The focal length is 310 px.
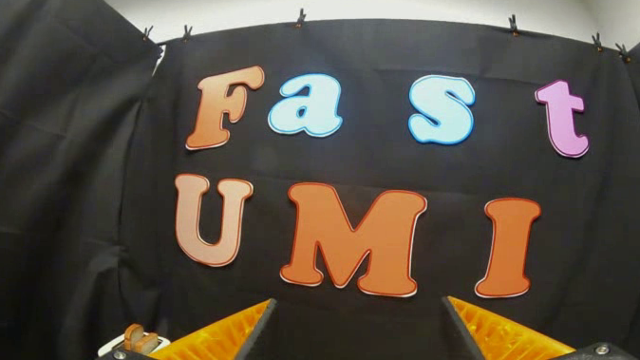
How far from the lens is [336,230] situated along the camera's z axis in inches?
30.88

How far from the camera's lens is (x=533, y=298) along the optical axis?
62.2 centimetres

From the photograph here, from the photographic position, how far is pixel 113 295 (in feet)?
2.724

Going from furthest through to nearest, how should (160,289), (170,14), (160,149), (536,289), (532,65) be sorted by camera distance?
(170,14) → (160,149) → (160,289) → (532,65) → (536,289)

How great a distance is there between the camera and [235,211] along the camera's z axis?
0.873m

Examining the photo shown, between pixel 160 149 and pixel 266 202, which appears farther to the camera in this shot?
pixel 160 149

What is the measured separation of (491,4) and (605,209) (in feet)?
6.821

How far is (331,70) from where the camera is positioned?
92.3 cm

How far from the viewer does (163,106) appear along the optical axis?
41.28 inches

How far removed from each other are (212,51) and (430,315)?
1.265m

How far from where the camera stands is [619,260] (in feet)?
1.860

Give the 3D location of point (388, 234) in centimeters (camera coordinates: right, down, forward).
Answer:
(16.9, 15.6, 75.0)

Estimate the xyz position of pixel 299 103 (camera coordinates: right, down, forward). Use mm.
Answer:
(-66, -263, 908)

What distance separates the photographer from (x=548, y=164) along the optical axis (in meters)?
0.700

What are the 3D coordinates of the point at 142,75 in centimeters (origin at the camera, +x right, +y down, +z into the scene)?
(-78.0, -49.9, 111.3)

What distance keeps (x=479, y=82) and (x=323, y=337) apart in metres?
0.950

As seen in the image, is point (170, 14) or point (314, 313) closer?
point (314, 313)

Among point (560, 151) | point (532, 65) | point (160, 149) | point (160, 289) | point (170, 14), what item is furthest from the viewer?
point (170, 14)

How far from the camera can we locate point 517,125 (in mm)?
745

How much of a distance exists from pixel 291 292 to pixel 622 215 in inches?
40.17

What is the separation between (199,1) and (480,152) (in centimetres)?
262.2

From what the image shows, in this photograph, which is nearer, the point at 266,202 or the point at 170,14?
the point at 266,202

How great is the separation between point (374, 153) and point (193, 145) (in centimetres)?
58.7
